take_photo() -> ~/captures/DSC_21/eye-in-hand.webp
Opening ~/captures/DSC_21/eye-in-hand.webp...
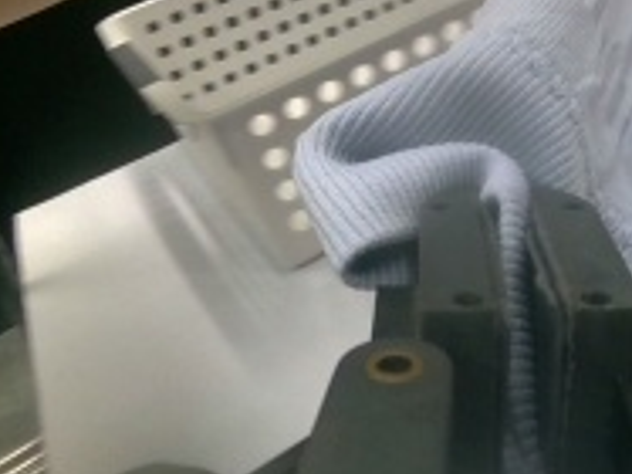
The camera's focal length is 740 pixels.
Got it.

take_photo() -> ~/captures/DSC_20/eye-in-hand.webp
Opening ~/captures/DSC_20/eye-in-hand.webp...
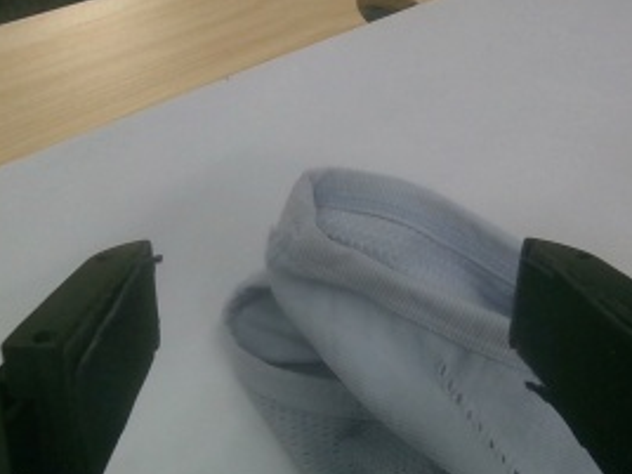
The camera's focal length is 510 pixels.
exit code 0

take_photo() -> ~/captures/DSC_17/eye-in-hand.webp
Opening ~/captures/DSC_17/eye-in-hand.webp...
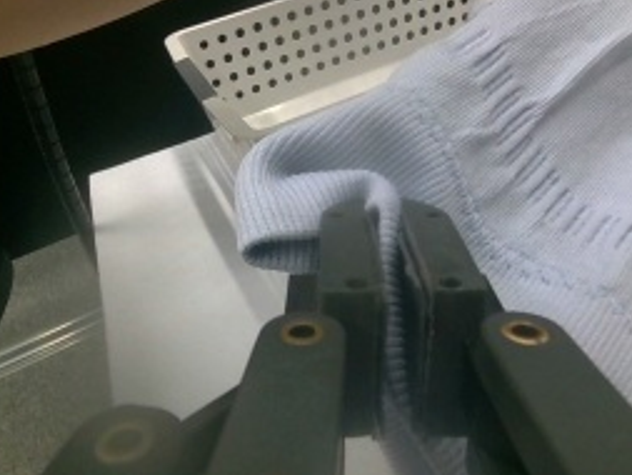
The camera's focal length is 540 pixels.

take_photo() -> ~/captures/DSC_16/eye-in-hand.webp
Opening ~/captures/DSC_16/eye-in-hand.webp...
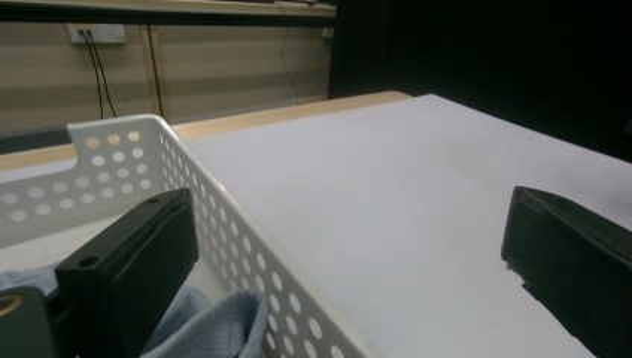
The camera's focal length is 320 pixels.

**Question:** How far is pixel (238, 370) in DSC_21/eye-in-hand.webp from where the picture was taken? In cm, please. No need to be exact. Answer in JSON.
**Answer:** {"estimate_cm": 29}

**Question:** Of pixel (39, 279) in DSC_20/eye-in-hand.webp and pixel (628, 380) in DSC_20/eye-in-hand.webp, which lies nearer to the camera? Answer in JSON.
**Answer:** {"estimate": "pixel (628, 380) in DSC_20/eye-in-hand.webp"}

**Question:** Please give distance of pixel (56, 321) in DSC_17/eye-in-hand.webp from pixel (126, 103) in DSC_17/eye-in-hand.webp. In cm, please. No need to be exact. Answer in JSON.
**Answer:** {"estimate_cm": 62}

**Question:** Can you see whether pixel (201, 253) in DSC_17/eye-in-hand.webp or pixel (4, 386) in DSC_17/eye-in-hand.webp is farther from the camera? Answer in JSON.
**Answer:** {"estimate": "pixel (4, 386) in DSC_17/eye-in-hand.webp"}

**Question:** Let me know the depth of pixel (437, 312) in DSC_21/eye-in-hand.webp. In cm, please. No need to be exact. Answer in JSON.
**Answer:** {"estimate_cm": 8}

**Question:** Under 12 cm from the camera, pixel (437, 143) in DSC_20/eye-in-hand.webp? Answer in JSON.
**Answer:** {"estimate": false}

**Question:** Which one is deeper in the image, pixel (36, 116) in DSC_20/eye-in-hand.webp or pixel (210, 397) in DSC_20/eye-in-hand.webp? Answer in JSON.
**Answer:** {"estimate": "pixel (36, 116) in DSC_20/eye-in-hand.webp"}

